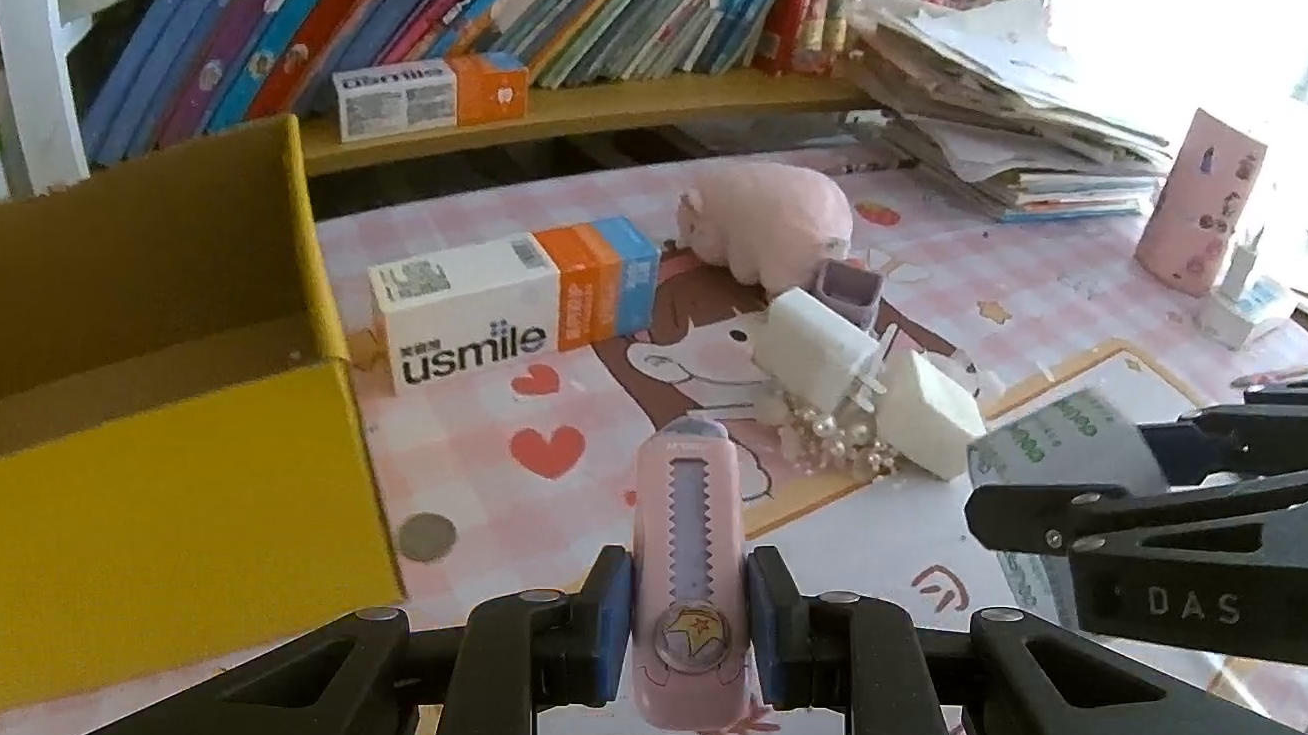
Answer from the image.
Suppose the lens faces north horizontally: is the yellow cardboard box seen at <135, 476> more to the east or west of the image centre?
west
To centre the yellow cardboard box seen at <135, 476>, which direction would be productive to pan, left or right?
left
